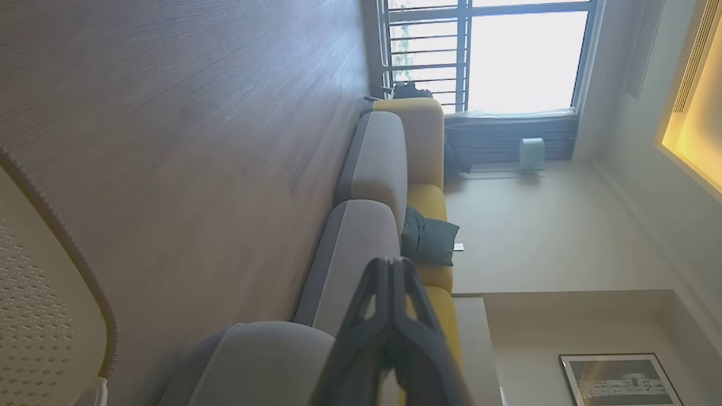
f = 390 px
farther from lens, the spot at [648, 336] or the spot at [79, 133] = the spot at [648, 336]
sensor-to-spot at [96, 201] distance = 0.62 m
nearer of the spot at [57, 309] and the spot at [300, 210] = the spot at [57, 309]
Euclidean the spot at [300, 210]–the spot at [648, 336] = 2.45 m
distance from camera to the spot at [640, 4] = 3.04 m
